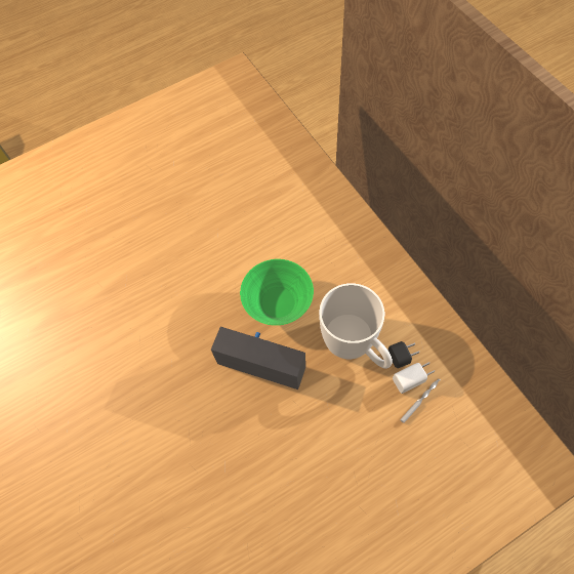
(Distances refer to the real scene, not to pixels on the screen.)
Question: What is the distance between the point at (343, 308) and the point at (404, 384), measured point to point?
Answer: ~13.6 centimeters.

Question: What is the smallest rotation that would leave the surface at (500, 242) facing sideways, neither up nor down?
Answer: ~0°.

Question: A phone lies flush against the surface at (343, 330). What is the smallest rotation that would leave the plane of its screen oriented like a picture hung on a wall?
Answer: ~90°.

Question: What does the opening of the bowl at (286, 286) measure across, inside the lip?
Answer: ~10.1 centimeters.

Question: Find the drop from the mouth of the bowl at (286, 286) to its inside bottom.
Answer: ~3.8 centimeters.

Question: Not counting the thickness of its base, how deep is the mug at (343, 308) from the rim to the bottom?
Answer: ~8.2 centimeters.

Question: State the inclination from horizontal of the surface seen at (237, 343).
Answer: ~0°.

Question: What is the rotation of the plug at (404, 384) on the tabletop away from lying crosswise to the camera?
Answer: ~26°.

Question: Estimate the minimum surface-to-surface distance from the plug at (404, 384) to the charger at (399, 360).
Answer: ~0.6 centimeters.

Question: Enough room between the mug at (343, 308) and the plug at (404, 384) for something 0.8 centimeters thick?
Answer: Yes.

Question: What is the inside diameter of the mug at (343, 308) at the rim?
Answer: ~7.9 centimeters.

